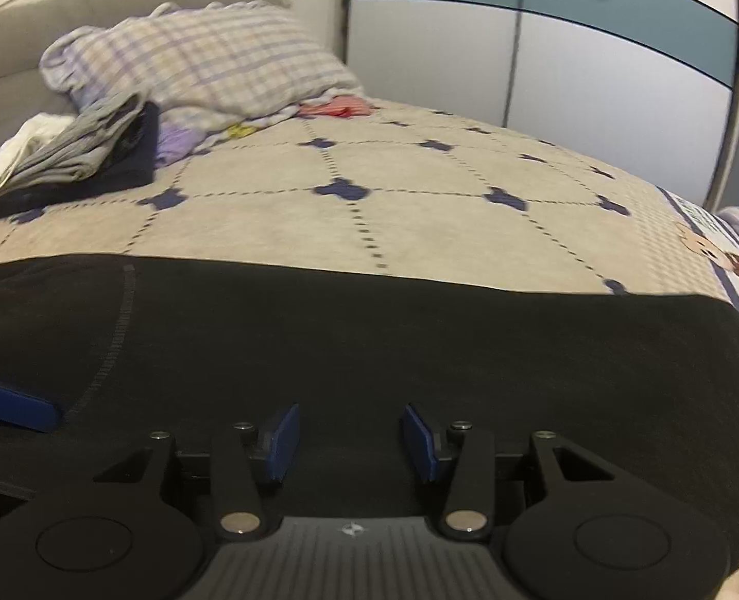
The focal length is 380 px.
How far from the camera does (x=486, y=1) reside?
108.4 cm

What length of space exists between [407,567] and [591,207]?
560 millimetres

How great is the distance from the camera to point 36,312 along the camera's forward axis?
0.522ft

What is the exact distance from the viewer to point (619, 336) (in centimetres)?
20.5

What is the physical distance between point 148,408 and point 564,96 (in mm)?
1518

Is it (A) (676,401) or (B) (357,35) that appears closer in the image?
(A) (676,401)

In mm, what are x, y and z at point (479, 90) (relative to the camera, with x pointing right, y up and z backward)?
(436, 827, -1300)

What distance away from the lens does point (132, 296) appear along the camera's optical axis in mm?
190

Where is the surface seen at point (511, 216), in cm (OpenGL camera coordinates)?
(15.8, 9.4, -40.1)

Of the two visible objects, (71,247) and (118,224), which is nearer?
(71,247)

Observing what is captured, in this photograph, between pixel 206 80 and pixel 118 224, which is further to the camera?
pixel 206 80

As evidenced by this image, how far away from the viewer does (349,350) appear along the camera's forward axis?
0.184 metres

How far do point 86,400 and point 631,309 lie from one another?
0.335m

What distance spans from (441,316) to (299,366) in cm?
8.4

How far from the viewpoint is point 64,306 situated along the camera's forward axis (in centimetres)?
16.8

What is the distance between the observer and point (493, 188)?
1.542 feet

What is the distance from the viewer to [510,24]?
109.4 cm

